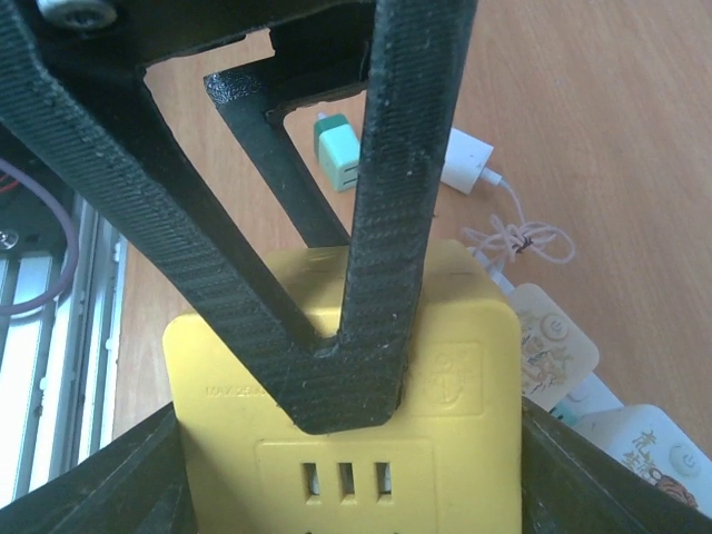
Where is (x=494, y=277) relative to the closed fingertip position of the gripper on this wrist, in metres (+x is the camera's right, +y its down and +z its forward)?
(0.097, -0.024, 0.206)

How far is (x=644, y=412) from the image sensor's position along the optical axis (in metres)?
0.217

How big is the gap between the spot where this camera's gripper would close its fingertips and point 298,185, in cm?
6.1

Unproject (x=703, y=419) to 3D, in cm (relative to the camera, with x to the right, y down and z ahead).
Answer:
(24.7, 11.0, 30.4)

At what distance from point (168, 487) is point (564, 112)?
44.5cm

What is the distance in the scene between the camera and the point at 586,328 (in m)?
0.326

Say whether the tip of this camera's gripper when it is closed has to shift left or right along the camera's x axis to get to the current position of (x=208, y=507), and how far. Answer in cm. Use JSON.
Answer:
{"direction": "left", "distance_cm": 2.8}

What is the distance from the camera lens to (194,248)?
6.2cm

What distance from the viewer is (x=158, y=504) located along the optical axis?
74 mm

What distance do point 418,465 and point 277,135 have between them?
3.38 inches

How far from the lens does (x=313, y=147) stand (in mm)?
373

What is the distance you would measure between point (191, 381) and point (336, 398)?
2.6 centimetres

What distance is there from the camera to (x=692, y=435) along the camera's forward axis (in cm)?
30.0

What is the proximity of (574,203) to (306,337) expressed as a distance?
14.34 inches

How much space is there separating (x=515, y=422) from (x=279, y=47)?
10.2 cm

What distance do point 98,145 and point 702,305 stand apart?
421 mm

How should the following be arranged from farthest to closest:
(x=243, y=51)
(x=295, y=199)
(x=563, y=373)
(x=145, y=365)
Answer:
(x=243, y=51) > (x=145, y=365) > (x=563, y=373) > (x=295, y=199)

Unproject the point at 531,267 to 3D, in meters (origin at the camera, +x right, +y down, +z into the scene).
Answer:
(0.140, 0.003, 0.343)

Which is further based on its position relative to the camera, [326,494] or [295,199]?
[295,199]

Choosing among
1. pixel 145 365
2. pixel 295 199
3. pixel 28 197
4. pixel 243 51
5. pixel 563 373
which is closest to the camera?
pixel 295 199

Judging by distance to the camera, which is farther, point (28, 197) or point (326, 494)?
point (28, 197)

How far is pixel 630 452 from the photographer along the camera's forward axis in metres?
0.207

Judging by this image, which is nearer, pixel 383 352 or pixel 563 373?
pixel 383 352

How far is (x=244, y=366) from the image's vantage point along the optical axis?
69 mm

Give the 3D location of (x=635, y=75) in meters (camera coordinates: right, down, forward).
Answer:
(0.286, -0.190, 0.436)

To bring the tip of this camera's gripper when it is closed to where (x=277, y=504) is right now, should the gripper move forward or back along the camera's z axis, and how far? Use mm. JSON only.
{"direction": "back", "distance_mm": 17}

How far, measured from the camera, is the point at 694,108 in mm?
423
